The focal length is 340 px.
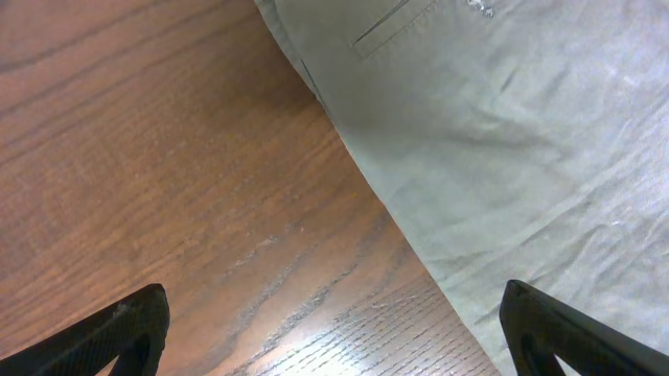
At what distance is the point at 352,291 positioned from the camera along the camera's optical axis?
0.677 ft

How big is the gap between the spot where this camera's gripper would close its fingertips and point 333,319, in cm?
12.1

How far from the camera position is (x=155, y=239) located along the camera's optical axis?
0.695ft

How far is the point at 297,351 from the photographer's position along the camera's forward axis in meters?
0.208

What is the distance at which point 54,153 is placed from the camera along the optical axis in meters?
0.214

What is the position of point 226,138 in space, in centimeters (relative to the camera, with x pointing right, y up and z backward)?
(-6.5, 3.0, -21.0)

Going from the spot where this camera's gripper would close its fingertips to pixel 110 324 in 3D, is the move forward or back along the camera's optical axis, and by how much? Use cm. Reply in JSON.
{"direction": "back", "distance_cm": 2.2}

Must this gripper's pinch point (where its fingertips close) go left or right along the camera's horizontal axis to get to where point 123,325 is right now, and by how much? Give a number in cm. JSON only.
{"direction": "left", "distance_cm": 4.8}

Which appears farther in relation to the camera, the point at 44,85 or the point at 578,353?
the point at 44,85

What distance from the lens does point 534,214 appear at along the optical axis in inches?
7.32

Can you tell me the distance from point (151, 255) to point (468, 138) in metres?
0.203

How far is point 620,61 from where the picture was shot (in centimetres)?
18.0

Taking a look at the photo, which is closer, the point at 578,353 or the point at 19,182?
the point at 578,353

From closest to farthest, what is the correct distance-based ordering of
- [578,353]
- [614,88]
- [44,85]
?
1. [578,353]
2. [614,88]
3. [44,85]

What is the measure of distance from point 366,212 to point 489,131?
8.3 cm

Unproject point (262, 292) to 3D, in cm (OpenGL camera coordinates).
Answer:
(-4.2, -6.6, -20.9)

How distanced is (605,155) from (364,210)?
0.136 meters

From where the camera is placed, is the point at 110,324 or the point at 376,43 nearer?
the point at 110,324

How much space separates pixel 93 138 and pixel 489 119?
0.786 feet

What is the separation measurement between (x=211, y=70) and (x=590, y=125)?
0.221m

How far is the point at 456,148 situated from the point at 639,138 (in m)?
0.098

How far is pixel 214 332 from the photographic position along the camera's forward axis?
21.0 cm

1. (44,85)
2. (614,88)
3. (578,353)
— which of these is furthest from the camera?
(44,85)

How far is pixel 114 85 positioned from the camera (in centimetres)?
21.3

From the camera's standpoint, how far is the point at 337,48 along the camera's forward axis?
0.193 m

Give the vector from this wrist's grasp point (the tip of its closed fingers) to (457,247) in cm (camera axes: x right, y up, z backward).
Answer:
(7.1, 0.1, -9.4)

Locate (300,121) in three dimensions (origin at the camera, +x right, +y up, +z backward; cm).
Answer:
(-1.9, 4.0, -20.9)
